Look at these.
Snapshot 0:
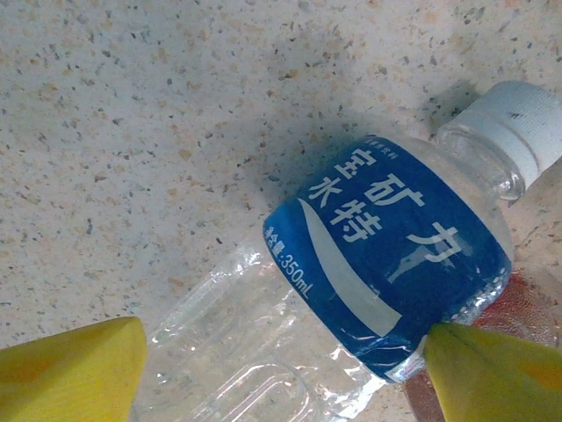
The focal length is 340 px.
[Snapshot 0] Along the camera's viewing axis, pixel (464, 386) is 0.074m out.
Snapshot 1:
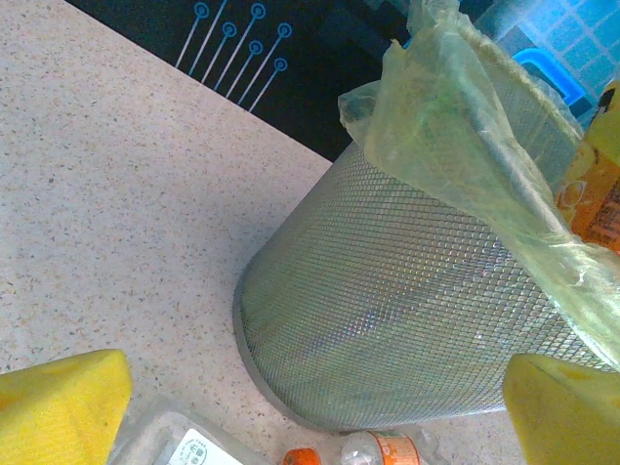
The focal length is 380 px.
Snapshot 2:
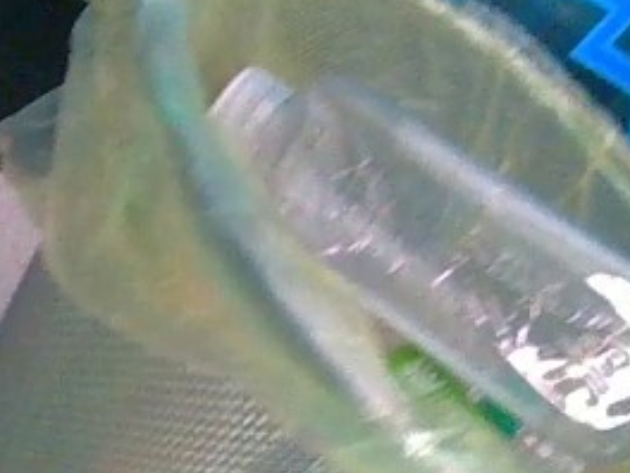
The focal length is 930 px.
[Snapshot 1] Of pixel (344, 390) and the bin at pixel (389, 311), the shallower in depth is the bin at pixel (389, 311).
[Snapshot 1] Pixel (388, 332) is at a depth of 0.221m.
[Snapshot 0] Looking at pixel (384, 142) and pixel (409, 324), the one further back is pixel (384, 142).
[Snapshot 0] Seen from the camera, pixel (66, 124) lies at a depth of 0.133m.
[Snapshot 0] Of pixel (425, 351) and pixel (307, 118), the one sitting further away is pixel (307, 118).
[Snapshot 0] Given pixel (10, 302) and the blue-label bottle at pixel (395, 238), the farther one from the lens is pixel (10, 302).
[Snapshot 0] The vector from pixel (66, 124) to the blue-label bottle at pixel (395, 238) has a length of 0.129m.
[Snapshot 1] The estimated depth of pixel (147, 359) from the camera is 0.298m.
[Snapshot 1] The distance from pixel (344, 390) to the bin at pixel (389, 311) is 0.087m.
